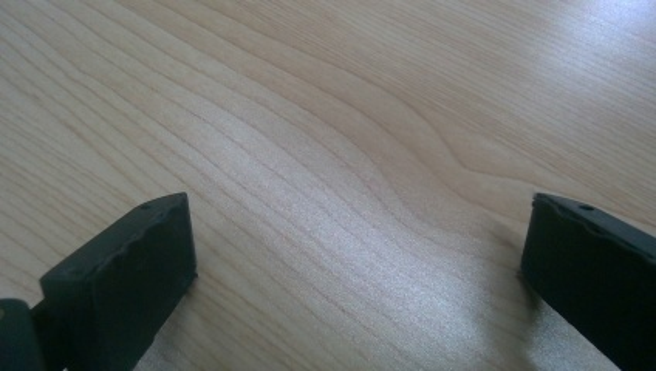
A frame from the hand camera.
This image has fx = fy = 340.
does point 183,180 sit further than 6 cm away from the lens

yes

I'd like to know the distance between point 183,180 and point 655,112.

16.7 cm

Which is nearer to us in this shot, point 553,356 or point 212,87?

point 553,356

